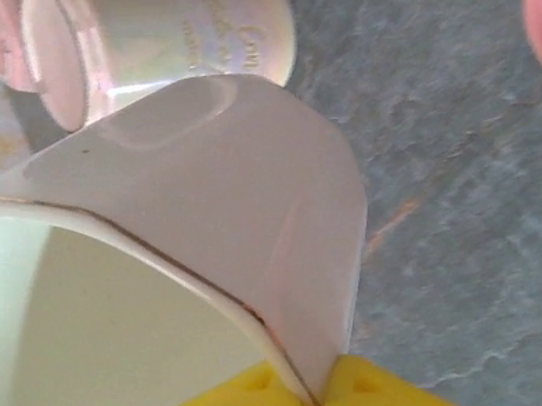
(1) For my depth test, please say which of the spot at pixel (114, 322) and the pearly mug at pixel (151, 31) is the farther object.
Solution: the pearly mug at pixel (151, 31)
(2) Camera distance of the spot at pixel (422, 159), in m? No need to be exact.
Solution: roughly 0.26m
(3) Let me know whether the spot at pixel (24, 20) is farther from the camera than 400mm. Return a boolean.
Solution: false
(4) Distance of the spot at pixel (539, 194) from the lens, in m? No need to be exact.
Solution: roughly 0.22m
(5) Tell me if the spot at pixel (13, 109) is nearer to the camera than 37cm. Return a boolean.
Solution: false
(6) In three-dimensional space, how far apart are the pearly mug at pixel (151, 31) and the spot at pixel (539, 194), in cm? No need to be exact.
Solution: roughly 18cm
